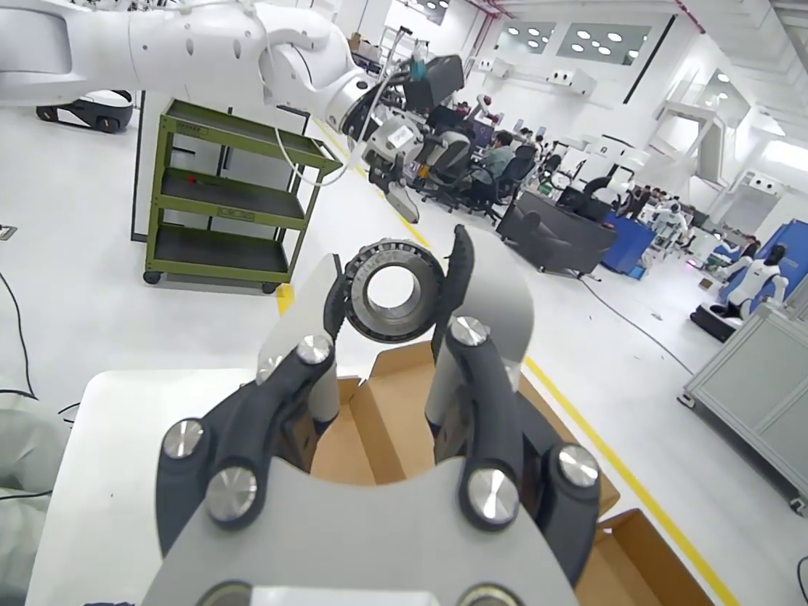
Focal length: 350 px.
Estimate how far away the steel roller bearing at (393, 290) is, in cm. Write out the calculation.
Physical span ≈ 3.7 cm
Opposite edges: (388, 343), (398, 240)
Span in the image = sqrt((398 - 388)^2 + (343 - 240)^2) = 103 px
Distance from the camera = focal length * physical span / span in the image = 350 * 3.7 / 103 = 12.6 cm
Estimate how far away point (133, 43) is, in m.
0.35
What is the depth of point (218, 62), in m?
0.38
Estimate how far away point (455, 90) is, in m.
0.35
